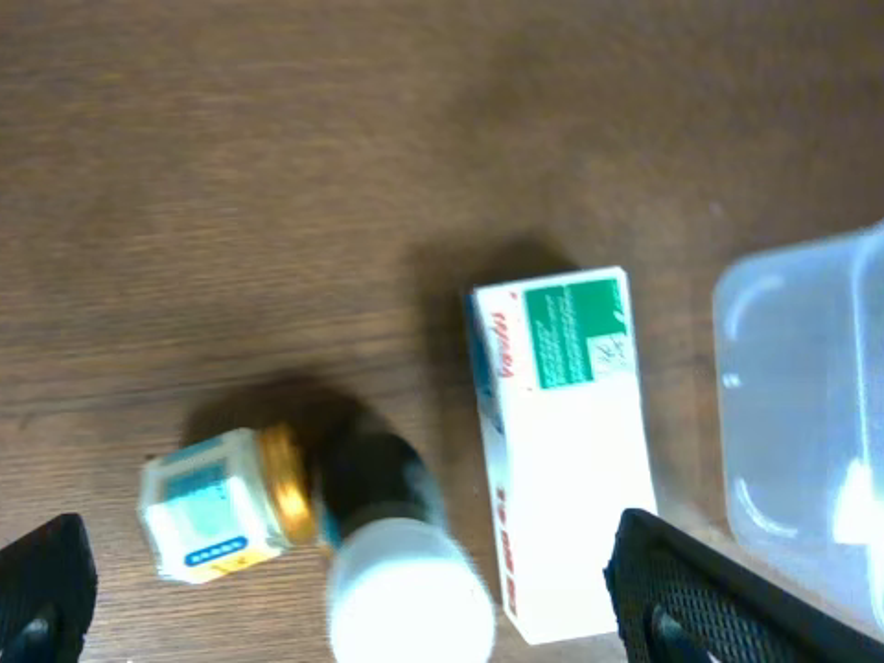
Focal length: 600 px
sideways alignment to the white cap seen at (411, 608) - Right by 1.1 cm.
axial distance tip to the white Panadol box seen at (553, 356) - 10.1 cm.
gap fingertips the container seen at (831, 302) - 16.5 cm.
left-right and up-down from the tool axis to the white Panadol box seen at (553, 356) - Right by 6.5 cm, down by 2.1 cm.
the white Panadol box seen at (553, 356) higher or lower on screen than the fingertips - Higher.
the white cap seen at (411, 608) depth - 10.9 cm.
